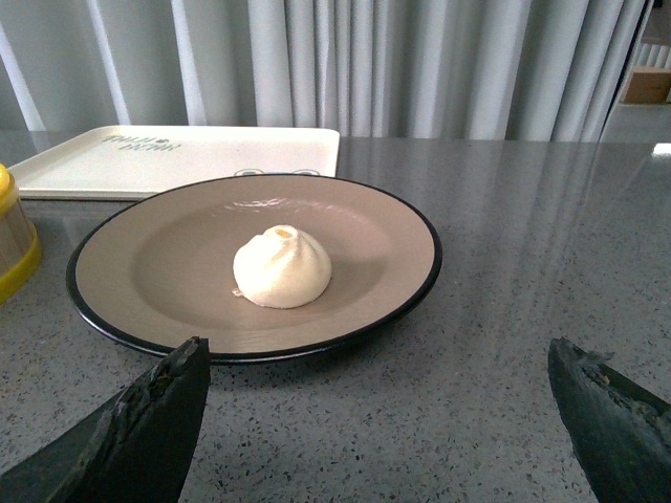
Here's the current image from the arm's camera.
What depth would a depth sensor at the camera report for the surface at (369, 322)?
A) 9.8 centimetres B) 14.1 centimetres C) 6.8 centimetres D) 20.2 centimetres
D) 20.2 centimetres
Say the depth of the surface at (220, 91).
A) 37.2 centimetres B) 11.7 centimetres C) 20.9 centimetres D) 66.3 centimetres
D) 66.3 centimetres
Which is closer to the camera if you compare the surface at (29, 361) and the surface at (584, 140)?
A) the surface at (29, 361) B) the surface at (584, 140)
A) the surface at (29, 361)
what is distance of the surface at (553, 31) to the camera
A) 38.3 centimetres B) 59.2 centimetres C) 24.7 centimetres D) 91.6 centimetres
B) 59.2 centimetres
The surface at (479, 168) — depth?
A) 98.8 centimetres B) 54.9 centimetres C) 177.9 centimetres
B) 54.9 centimetres
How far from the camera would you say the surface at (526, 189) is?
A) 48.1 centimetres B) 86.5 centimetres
A) 48.1 centimetres
